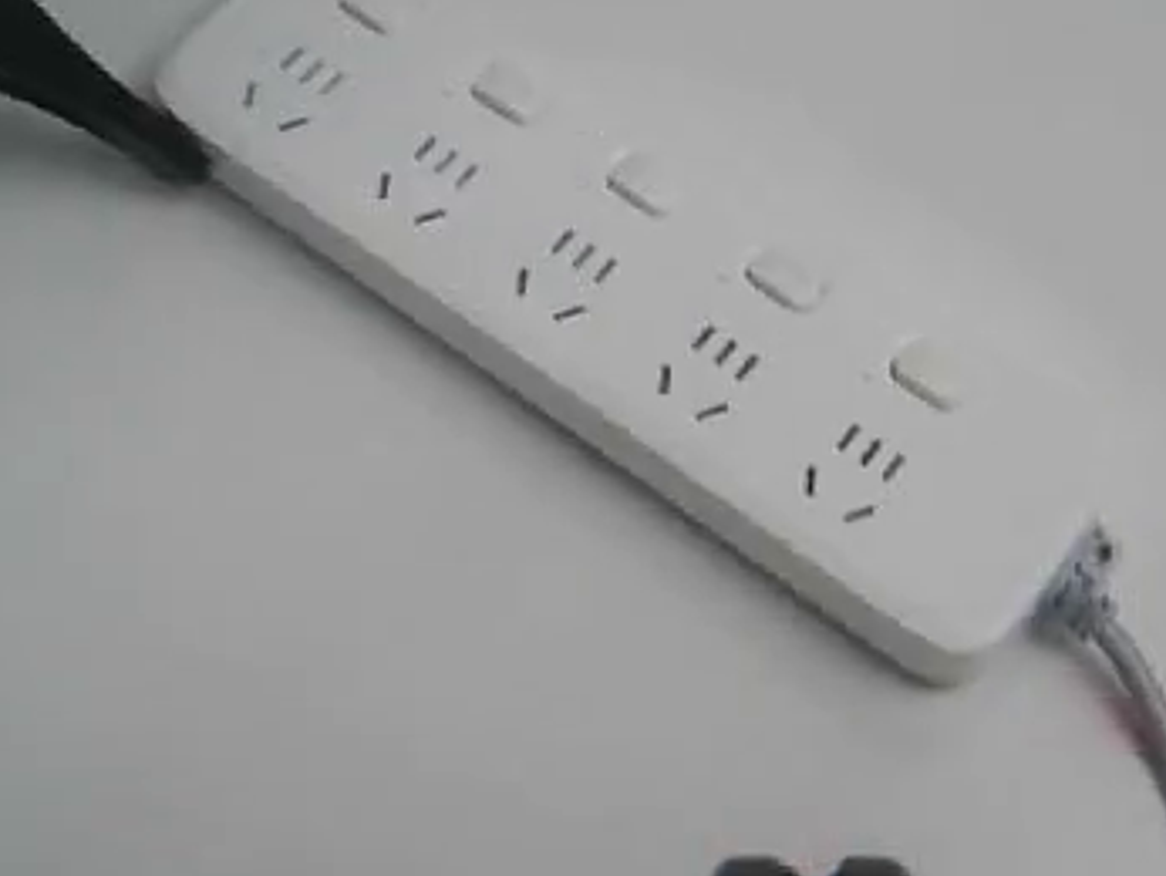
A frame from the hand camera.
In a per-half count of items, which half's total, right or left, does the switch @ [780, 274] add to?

right

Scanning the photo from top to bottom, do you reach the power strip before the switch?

no

